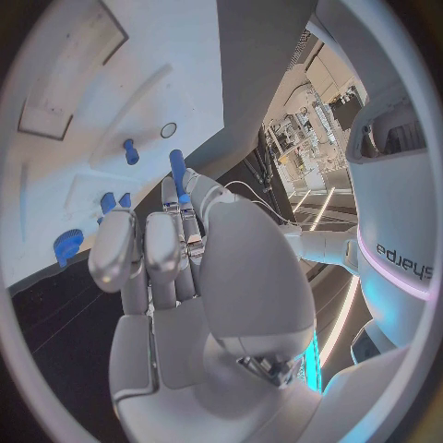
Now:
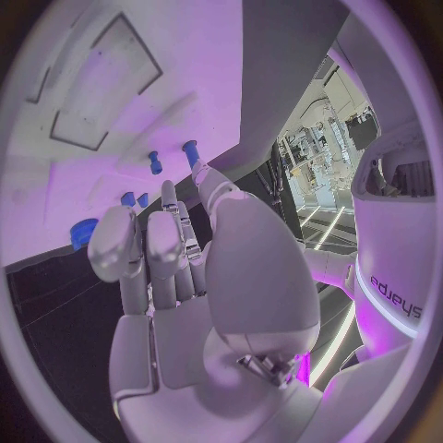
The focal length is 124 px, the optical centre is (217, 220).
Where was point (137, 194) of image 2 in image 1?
[117, 195]
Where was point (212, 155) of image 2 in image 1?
[196, 144]
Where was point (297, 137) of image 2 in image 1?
[282, 126]
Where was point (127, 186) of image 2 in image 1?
[106, 186]
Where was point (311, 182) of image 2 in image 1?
[299, 167]
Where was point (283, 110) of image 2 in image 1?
[267, 88]
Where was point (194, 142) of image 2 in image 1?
[173, 125]
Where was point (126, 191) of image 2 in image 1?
[105, 192]
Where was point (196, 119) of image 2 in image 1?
[173, 98]
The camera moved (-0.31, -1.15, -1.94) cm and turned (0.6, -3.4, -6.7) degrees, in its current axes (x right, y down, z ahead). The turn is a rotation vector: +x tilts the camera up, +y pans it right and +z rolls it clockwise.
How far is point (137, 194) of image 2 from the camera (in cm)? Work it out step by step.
Same point in image 1: (117, 195)
Lens distortion: too large to triangulate
Depth ≈ 18.5 cm
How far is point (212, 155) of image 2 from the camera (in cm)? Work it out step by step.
Same point in image 1: (196, 144)
Lens distortion: too large to triangulate
Depth ≈ 23.0 cm
